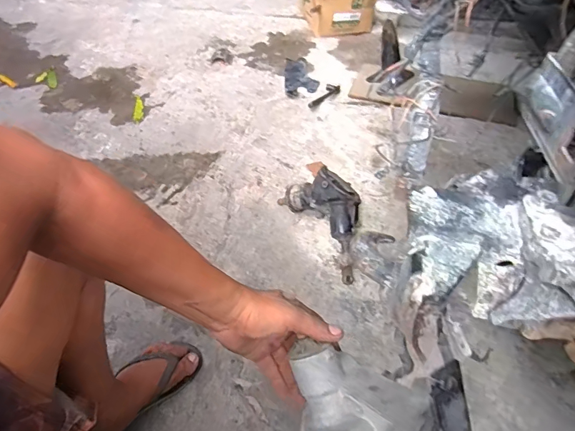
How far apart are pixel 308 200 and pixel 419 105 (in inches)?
11.95

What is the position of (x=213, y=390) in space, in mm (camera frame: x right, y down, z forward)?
(-138, 318, 752)

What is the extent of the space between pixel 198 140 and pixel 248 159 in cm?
21.1

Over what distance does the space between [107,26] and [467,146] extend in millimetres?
1542

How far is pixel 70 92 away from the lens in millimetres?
1411

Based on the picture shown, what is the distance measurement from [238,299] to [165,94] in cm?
118.1

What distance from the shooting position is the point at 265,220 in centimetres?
100.1

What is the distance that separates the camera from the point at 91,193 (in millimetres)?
304

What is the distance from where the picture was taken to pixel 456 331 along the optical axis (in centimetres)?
45.8

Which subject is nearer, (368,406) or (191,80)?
(368,406)

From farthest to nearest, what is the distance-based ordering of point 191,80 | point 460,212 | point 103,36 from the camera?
point 103,36, point 191,80, point 460,212

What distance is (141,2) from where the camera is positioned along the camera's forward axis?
1.954 m

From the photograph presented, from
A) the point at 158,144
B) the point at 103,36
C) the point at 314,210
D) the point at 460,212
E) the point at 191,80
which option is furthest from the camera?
the point at 103,36

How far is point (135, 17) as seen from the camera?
183.0cm

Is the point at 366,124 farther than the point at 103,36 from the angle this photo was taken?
No

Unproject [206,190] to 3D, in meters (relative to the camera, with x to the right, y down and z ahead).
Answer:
(-0.219, -0.067, 1.105)

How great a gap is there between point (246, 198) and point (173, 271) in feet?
2.215

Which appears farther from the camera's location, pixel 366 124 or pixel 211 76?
pixel 211 76

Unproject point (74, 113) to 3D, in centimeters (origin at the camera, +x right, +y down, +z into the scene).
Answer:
(-70.9, -34.0, 132.1)

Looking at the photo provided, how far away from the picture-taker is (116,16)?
1.845 metres

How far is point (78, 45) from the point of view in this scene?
1645 mm

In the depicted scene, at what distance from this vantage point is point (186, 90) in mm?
1450

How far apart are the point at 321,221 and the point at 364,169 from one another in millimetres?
223
